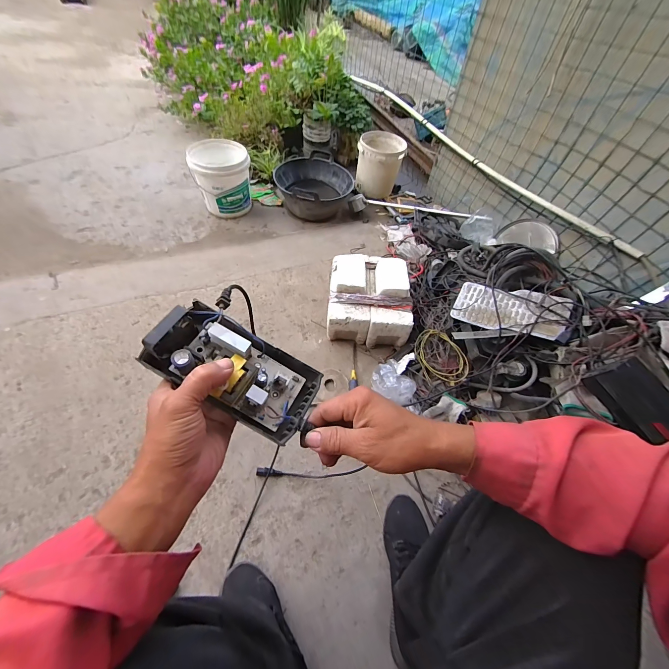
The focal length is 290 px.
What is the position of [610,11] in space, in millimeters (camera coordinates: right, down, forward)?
(652, -764, 674)

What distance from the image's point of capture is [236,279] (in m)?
1.04

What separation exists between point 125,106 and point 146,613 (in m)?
2.44

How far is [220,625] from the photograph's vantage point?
0.917 feet

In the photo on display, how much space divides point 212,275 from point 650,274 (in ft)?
4.04

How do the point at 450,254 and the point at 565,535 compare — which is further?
the point at 450,254

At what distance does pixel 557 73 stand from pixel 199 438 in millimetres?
1225

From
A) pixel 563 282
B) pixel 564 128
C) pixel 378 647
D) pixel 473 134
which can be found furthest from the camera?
pixel 473 134

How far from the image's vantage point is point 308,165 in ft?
4.59

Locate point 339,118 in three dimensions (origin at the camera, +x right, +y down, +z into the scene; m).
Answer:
(0.027, -1.102, 1.457)

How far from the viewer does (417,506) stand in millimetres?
647

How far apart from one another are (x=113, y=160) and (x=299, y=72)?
3.385 feet

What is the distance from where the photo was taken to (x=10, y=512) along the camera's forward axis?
584mm

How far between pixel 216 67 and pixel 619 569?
84.70 inches

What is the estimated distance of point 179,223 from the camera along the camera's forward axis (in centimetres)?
126.9

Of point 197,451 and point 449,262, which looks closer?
point 197,451

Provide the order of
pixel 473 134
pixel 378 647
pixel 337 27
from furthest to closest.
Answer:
pixel 337 27, pixel 473 134, pixel 378 647

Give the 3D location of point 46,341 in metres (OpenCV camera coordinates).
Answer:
(-0.824, 0.021, 0.816)

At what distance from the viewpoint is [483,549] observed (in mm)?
333

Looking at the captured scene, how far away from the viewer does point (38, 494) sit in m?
0.60

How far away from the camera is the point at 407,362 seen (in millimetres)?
840

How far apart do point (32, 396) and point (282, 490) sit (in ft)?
2.23
